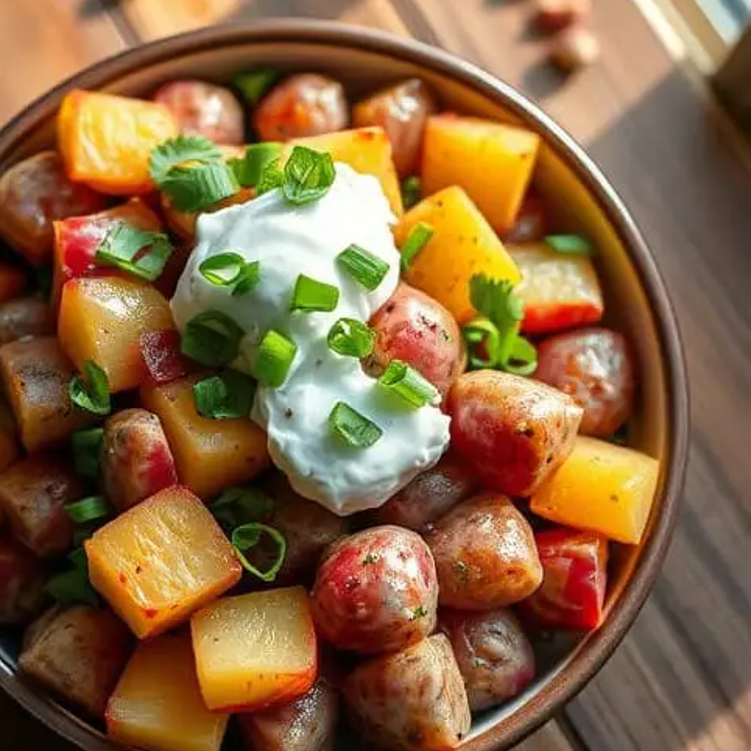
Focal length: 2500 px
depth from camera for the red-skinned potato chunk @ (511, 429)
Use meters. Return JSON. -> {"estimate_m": 0.549}
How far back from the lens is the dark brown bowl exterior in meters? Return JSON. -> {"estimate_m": 0.607}
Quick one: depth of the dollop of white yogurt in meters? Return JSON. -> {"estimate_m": 0.549}
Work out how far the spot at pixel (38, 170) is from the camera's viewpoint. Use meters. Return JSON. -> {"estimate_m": 0.581}
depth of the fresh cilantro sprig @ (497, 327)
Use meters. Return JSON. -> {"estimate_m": 0.576}
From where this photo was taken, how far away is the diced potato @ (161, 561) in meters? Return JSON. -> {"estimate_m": 0.542}
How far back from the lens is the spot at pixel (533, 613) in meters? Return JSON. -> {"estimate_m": 0.566}
